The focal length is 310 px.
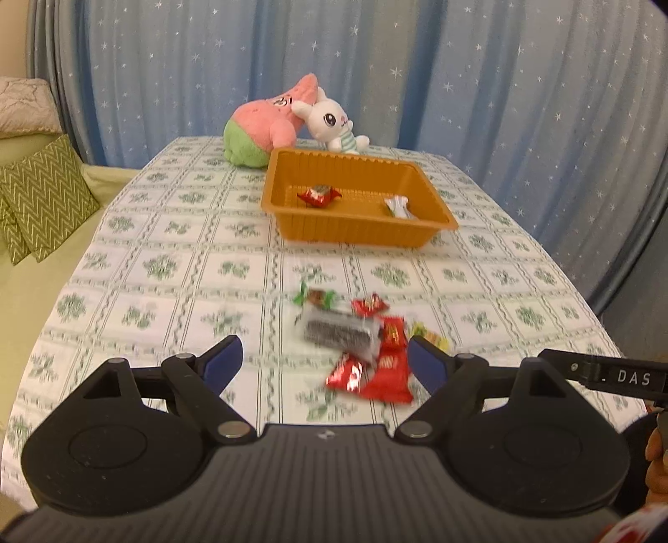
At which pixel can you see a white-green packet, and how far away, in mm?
(399, 208), 499 mm

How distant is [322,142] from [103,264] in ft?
1.582

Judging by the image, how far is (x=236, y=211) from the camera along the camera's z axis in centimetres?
48.0

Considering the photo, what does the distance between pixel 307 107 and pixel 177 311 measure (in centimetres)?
47.6

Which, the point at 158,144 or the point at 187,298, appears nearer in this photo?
the point at 187,298

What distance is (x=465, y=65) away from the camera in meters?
0.709

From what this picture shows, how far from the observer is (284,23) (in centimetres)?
72.7

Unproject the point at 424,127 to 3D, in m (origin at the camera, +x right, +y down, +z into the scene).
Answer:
(0.309, -0.430, 0.873)

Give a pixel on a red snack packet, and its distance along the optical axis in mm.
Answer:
(320, 195), 489 mm

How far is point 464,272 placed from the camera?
43.4 cm

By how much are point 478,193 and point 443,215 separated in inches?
12.47

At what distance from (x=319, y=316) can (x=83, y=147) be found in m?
1.379

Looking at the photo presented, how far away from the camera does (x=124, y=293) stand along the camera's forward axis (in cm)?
32.0

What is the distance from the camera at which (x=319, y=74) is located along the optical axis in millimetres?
813

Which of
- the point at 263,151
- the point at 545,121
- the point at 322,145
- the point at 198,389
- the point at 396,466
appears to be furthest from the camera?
the point at 545,121

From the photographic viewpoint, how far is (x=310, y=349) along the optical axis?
1.006ft

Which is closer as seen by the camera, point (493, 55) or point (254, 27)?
point (493, 55)

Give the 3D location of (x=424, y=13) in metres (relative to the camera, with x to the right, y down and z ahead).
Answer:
(0.286, -0.728, 0.650)

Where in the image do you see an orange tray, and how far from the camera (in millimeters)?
(292, 228), 419 millimeters

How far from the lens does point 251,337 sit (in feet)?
1.011
